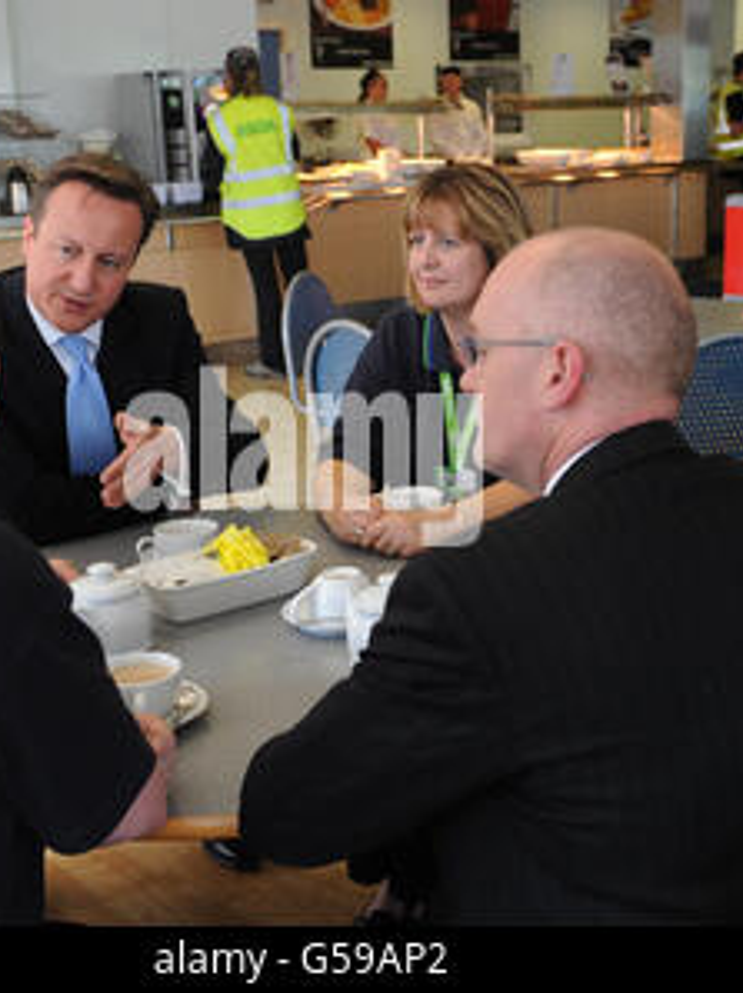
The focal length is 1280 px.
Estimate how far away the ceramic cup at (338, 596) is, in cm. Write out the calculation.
Edge pixels: (311, 583), (368, 583)
Real size ≈ 8.2 cm
Size in pixels = 368 - 311 = 57 px
Depth = focal length * real size / size in pixels = 1280 * 8.2 / 57 = 184.1 cm
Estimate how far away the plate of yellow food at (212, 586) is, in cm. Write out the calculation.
Edge pixels: (141, 583), (319, 552)
Real size ≈ 27.8 cm
Size in pixels = sqrt((319 - 141)^2 + (583 - 552)^2) = 181 px
Depth = focal length * real size / size in pixels = 1280 * 27.8 / 181 = 196.6 cm
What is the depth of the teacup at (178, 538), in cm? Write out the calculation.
Edge pixels: (135, 543), (220, 529)
Real size ≈ 14.6 cm
Size in pixels = sqrt((220 - 135)^2 + (543 - 529)^2) = 86 px
Depth = focal length * real size / size in pixels = 1280 * 14.6 / 86 = 217.3 cm
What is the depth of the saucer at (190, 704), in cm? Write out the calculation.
Edge pixels: (193, 680), (177, 729)
Real size ≈ 6.4 cm
Size in pixels = sqrt((193 - 177)^2 + (729 - 680)^2) = 52 px
Depth = focal length * real size / size in pixels = 1280 * 6.4 / 52 = 157.5 cm
